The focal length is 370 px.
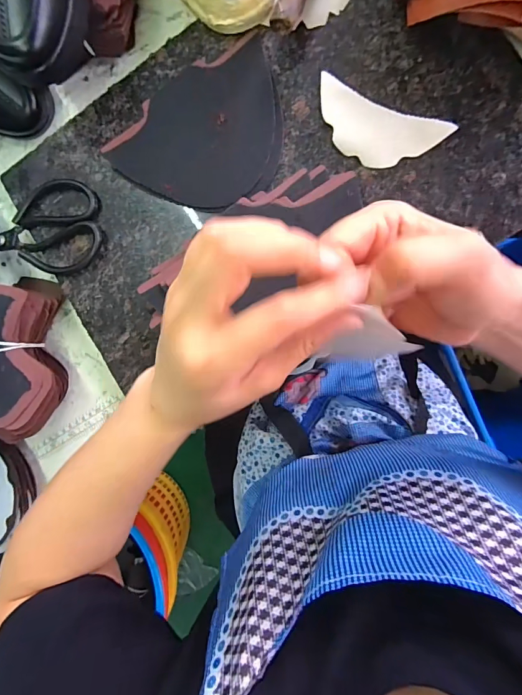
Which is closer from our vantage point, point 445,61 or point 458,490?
point 458,490

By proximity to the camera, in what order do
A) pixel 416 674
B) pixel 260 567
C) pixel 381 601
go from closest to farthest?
pixel 416 674 < pixel 381 601 < pixel 260 567

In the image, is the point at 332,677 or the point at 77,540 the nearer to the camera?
the point at 332,677

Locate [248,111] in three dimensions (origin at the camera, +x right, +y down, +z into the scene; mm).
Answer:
(-13, -236, 356)

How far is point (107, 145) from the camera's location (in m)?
0.387

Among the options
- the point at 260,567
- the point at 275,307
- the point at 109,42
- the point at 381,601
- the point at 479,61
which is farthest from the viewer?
the point at 109,42

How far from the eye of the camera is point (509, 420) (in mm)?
1025

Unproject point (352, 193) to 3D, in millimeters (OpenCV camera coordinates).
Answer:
(82, -139, 323)

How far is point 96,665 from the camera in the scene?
0.222 metres

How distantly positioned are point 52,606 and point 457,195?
0.459 meters

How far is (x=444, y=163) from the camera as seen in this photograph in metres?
0.339

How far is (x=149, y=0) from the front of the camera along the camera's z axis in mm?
391

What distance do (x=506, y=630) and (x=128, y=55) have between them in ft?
1.884

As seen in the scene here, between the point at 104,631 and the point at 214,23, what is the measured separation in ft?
1.679

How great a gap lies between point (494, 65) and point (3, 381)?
1.837 feet

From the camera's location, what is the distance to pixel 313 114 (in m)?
0.354

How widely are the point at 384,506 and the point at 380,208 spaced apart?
181 millimetres

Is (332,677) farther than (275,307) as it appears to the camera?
Yes

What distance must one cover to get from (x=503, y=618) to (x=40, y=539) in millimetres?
285

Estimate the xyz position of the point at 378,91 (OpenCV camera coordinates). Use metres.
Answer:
(0.113, -0.247, 0.343)

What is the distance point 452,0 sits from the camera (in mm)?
272

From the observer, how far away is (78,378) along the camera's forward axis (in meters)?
0.438

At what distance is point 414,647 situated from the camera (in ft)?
0.611
